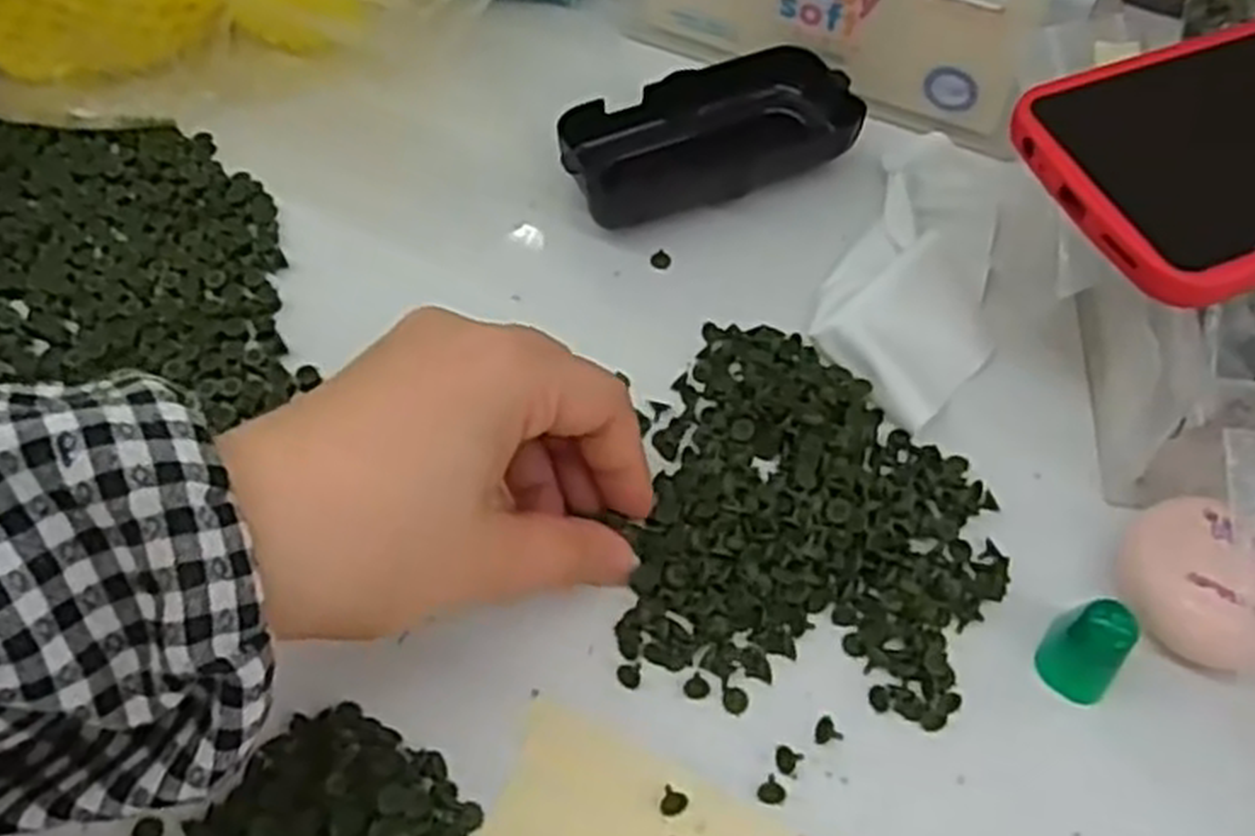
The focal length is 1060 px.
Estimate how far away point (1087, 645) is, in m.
0.28
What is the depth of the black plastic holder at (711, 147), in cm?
39.7
